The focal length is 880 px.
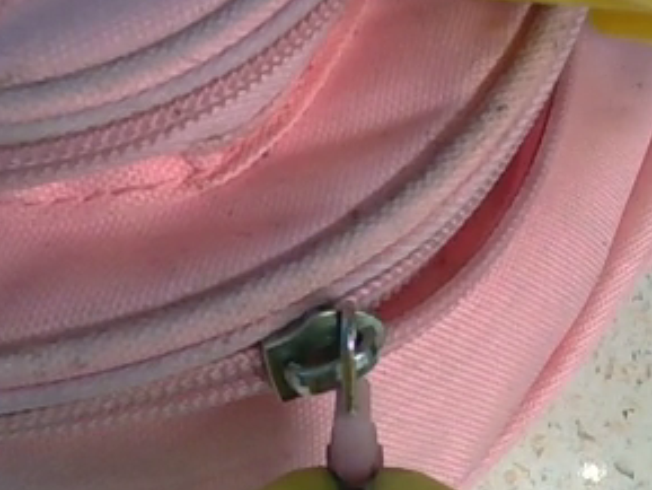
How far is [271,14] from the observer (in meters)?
0.106

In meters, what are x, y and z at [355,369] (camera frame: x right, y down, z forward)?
(0.004, 0.014, 0.104)

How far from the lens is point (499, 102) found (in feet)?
0.368

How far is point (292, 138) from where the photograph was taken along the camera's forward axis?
11.6cm

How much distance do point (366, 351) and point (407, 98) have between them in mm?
33

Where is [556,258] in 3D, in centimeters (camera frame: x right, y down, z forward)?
(3.3, 0.2, 12.4)

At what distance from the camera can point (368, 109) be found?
0.115 meters

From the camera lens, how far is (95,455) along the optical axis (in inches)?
4.58

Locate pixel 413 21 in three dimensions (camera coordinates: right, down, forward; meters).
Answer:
(0.012, -0.029, 0.114)

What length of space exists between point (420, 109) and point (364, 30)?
13mm

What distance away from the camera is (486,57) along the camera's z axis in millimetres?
112

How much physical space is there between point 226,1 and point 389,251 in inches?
1.46

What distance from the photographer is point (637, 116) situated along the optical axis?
0.123 meters

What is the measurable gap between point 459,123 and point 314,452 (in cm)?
4.7

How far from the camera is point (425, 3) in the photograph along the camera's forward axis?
114 mm

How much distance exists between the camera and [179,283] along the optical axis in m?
0.109

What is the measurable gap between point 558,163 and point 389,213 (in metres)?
0.027

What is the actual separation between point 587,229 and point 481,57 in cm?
3.1
